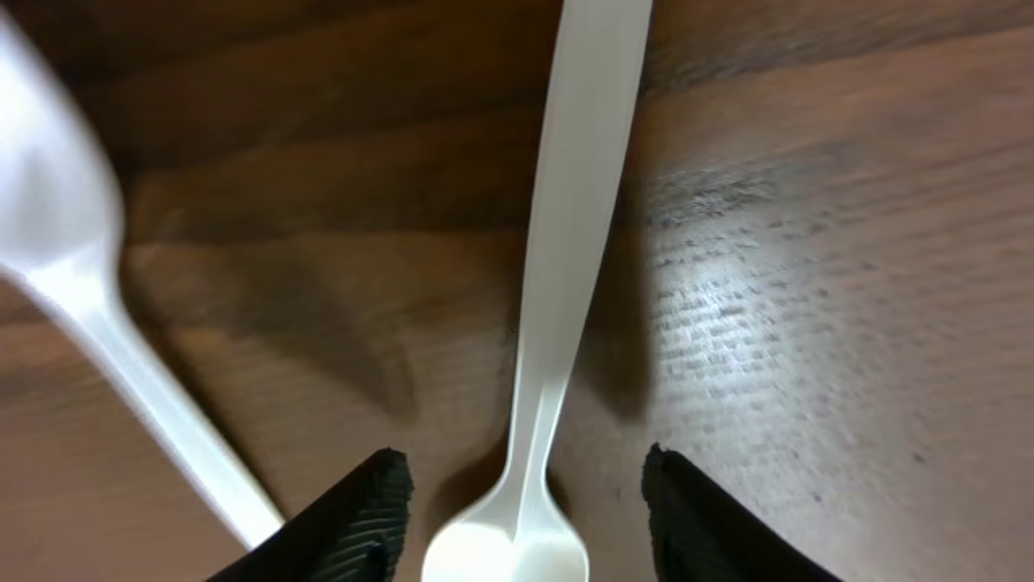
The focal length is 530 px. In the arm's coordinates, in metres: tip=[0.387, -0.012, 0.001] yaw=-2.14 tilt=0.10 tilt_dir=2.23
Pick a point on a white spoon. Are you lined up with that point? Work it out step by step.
White spoon: at (508, 542)
Where the gripper would land: (517, 452)
Error right in the image ≈ -0.001 m
Error up in the image ≈ -0.026 m
Image right, in the arm's axes = (cos(yaw), sin(yaw)) = (cos(-2.14), sin(-2.14)) = (-0.539, -0.842)
Image up, in the arm's axes = (-sin(yaw), cos(yaw)) = (0.842, -0.539)
Move = error right * image right + error up * image up = -0.001 * (-0.539, -0.842) + (-0.026) * (0.842, -0.539) = (-0.021, 0.015) m
Target = tip + move = (0.387, -0.012) + (-0.021, 0.015) = (0.366, 0.003) m
Length of the move = sqrt((-0.021)^2 + 0.015^2) = 0.026 m
Lined up (within 0.02 m)? 0.026 >= 0.02, so no
